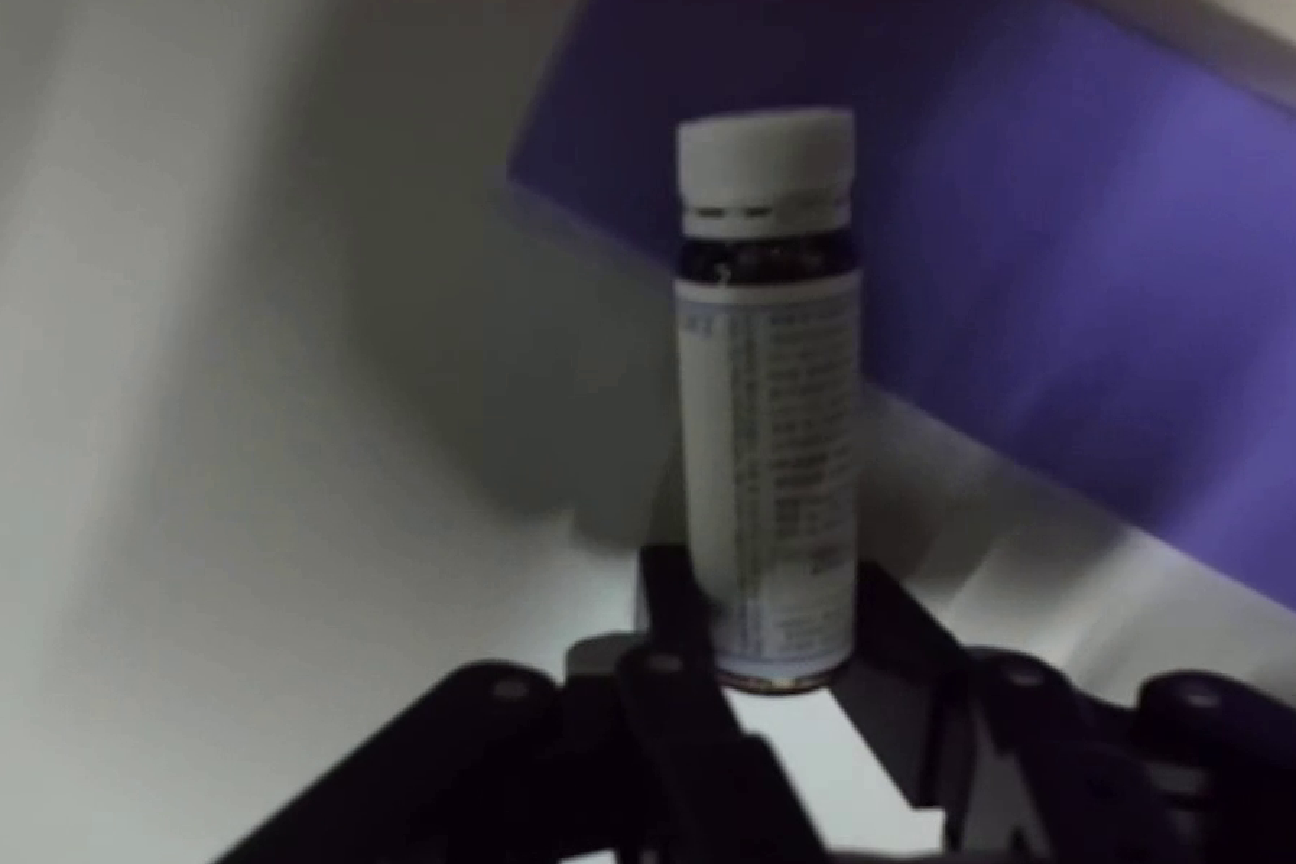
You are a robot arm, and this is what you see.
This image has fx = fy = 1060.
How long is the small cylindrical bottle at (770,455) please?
78 mm
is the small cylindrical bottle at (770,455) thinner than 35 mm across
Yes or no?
yes
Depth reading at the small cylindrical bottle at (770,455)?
140 mm
